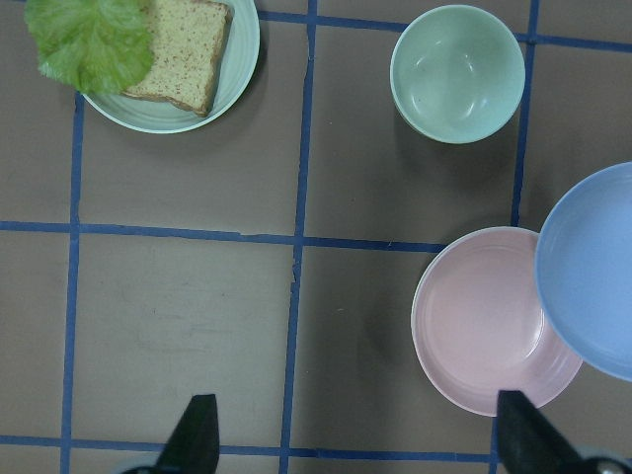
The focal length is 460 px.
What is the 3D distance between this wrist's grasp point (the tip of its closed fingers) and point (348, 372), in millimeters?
370

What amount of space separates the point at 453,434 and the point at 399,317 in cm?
15.1

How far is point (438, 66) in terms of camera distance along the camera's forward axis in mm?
503

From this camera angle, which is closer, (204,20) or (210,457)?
(210,457)

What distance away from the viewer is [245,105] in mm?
499

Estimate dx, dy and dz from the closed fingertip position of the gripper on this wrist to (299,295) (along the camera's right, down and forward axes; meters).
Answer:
(-0.034, 0.006, 0.351)

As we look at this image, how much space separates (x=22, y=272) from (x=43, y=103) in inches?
7.22

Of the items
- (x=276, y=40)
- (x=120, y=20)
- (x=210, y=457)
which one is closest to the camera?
(x=210, y=457)

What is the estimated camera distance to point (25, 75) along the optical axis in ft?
1.594

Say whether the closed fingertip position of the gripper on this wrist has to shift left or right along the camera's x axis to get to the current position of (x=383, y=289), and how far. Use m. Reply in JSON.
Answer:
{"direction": "right", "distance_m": 0.061}

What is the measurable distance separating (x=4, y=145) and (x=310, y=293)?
1.200 ft

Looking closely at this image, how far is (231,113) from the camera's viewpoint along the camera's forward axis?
1.636ft

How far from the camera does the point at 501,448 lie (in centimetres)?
14.4

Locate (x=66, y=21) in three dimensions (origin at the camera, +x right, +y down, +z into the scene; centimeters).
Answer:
(-24.2, -20.9, 43.8)

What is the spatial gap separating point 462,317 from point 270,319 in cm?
21.6

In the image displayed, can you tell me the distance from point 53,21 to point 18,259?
248mm

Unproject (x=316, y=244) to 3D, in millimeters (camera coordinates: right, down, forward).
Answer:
(-2, 6, 510)

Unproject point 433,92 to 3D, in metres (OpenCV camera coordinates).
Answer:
(0.126, -0.162, 0.505)

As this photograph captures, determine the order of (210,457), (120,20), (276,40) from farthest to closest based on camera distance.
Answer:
(276,40) → (120,20) → (210,457)

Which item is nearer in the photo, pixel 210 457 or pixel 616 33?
pixel 210 457

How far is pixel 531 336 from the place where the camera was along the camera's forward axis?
1.704 ft

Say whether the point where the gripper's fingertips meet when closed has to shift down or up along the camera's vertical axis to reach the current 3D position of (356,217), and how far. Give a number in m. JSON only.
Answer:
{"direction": "up", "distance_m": 0.081}

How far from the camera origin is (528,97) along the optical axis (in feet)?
1.689

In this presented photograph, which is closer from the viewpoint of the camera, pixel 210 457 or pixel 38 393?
pixel 210 457

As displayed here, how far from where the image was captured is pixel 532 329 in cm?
51.9

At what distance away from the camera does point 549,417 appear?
532mm

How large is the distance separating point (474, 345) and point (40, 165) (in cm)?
51.4
